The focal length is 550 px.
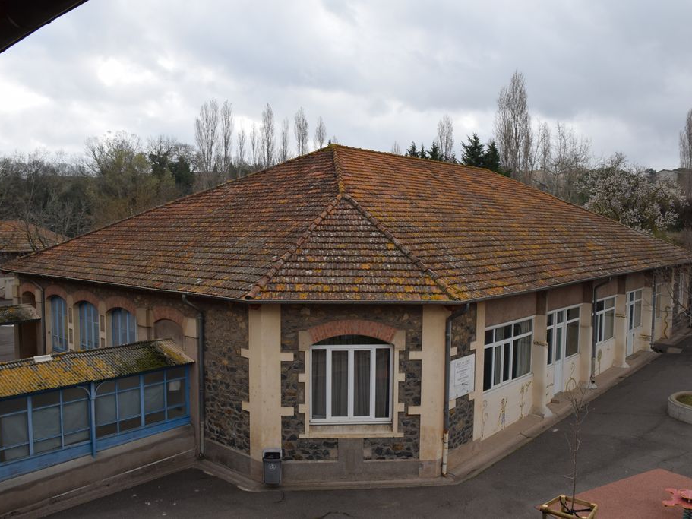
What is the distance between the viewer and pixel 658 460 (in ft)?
35.9

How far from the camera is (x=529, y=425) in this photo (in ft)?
42.2

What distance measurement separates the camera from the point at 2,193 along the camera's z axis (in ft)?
147

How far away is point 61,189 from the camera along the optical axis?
158 ft

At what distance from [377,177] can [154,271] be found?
6058mm

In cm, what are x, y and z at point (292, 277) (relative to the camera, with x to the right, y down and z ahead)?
(-96, 32, 974)

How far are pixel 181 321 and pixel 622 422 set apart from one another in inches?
415

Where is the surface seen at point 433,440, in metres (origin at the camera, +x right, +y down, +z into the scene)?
(1.60, 3.32, 10.06)

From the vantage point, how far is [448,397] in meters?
10.0

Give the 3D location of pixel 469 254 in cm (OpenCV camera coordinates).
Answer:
(265, -10, 1180)

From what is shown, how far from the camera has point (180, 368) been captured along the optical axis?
11.2 meters

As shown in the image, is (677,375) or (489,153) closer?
(677,375)

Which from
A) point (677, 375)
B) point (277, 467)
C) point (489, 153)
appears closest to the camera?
point (277, 467)

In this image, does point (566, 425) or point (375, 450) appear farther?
point (566, 425)

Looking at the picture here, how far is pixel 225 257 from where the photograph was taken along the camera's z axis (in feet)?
37.3

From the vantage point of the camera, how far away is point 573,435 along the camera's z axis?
12200 millimetres

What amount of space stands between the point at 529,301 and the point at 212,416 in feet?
24.8

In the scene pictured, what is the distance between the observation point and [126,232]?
15.9 metres

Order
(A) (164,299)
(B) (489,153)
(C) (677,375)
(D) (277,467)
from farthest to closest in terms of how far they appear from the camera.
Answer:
(B) (489,153)
(C) (677,375)
(A) (164,299)
(D) (277,467)

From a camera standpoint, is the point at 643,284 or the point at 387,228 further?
the point at 643,284

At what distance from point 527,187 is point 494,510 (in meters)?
15.1

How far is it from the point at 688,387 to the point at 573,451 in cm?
696

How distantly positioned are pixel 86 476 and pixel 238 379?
3067 mm
